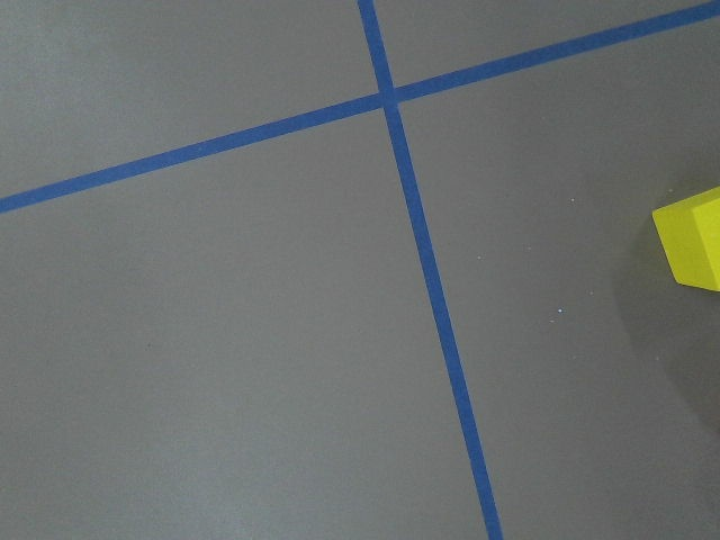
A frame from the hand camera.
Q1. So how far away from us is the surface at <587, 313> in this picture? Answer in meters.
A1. 0.350 m

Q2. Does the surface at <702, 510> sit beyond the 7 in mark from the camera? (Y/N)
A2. Y

